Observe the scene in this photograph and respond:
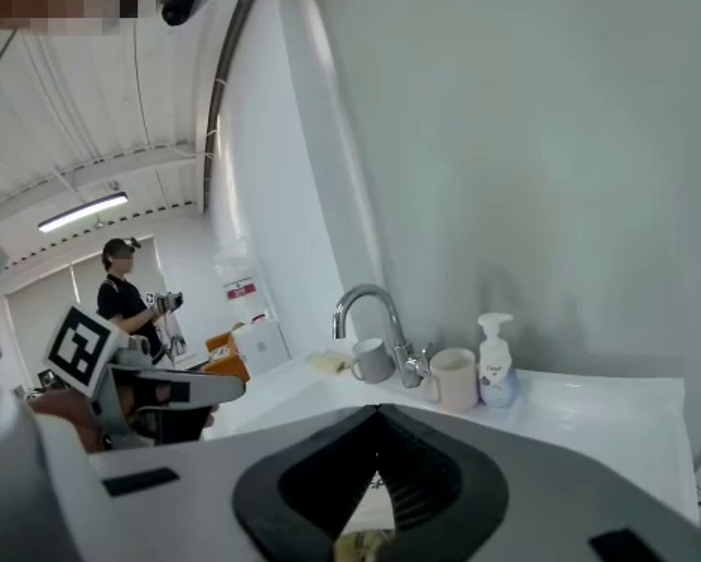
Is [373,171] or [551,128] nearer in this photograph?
[551,128]

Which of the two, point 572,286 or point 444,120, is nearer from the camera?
point 572,286

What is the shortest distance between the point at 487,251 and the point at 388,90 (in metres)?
0.538

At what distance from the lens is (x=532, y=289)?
386 mm

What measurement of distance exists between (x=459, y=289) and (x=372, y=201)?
39.5cm

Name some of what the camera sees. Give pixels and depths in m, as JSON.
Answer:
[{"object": "soap pump bottle", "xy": [498, 361], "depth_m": 0.291}, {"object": "mug", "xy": [453, 378], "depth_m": 0.331}]

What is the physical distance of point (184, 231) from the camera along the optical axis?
349.8cm

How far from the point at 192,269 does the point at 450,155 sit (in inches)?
164.08

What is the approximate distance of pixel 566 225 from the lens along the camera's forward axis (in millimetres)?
309

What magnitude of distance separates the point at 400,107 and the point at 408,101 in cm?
2.9

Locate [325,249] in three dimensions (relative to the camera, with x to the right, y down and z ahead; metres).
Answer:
(-0.079, -0.100, 0.720)

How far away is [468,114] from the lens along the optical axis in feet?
1.335

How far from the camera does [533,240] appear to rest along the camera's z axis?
14.45 inches

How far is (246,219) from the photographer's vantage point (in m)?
1.477

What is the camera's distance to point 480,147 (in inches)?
16.13

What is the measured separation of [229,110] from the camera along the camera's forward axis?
1.352 meters

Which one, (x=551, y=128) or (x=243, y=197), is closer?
(x=551, y=128)

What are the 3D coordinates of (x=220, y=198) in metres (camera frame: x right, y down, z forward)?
(-1.346, -0.854, 2.177)
